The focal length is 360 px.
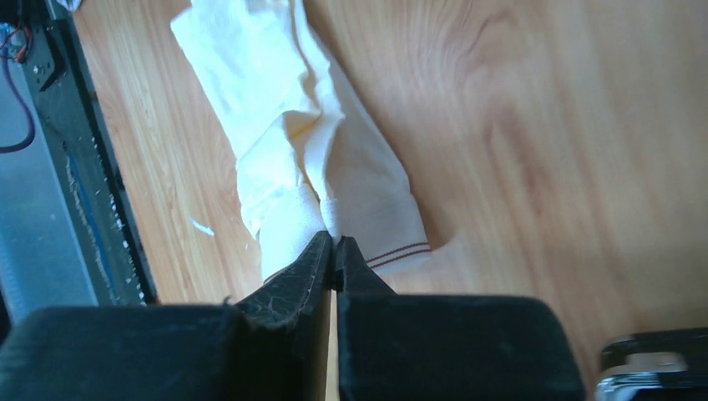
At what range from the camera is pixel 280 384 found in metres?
0.057

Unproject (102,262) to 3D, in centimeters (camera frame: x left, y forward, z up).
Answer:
(29.7, 42.4, -7.7)

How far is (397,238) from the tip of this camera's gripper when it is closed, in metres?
0.038

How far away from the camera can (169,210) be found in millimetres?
330

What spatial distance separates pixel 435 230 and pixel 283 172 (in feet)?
0.281

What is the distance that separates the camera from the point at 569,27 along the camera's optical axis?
0.466 ft

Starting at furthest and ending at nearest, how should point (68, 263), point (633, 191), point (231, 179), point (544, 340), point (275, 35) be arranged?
point (68, 263) > point (231, 179) > point (275, 35) > point (633, 191) > point (544, 340)

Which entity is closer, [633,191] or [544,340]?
[544,340]

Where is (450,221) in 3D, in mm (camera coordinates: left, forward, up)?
(-51, 184, -12)

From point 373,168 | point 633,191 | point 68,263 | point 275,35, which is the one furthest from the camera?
point 68,263

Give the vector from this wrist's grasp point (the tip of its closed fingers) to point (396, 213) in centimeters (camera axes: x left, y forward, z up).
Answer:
(-2.9, 3.0, 1.1)

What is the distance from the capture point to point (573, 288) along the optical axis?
15.8cm

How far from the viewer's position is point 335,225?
0.143 metres

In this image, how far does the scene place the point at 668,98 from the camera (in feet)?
0.426

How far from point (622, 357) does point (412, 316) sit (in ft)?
0.462

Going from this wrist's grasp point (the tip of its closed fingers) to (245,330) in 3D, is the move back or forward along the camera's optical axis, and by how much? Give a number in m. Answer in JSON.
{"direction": "back", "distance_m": 0.109}

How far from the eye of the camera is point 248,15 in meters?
0.215

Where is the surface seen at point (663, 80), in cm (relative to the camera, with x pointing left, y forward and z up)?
(-11.5, 13.0, 4.3)

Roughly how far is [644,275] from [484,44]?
117 mm

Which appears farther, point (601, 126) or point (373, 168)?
point (373, 168)

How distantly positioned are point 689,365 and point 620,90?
0.098 metres

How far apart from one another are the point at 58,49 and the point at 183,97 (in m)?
0.229

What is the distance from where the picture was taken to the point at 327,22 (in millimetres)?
203

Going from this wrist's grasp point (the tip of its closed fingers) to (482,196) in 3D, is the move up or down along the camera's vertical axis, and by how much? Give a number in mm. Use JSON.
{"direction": "up", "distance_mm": 19}

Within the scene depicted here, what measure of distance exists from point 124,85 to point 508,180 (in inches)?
13.59

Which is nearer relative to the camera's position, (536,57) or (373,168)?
(536,57)

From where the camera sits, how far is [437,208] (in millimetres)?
187
